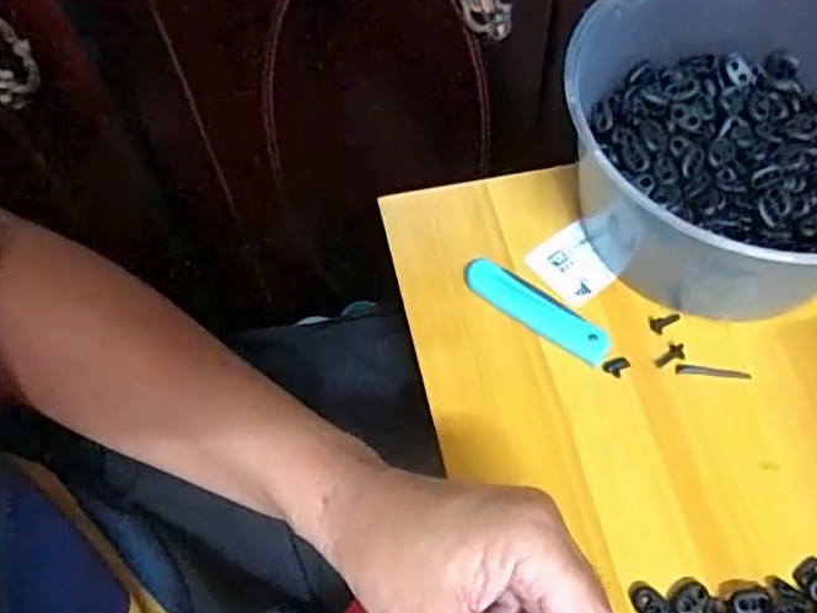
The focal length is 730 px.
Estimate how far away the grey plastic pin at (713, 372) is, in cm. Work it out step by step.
Opposite edges: (674, 368), (750, 375)
Real size parallel to the image plane ≈ 4.6 cm
Size in the image = sqrt((750 - 674)^2 + (375 - 368)^2) = 76 px
Distance = focal length * real size / size in the image = 730 * 4.6 / 76 = 44.2 cm
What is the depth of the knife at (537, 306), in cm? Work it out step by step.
Opposite edges: (465, 267), (607, 358)
Real size parallel to the image plane ≈ 10.4 cm
Size in the image = sqrt((607 - 465)^2 + (358 - 267)^2) = 169 px
Distance = focal length * real size / size in the image = 730 * 10.4 / 169 = 44.9 cm
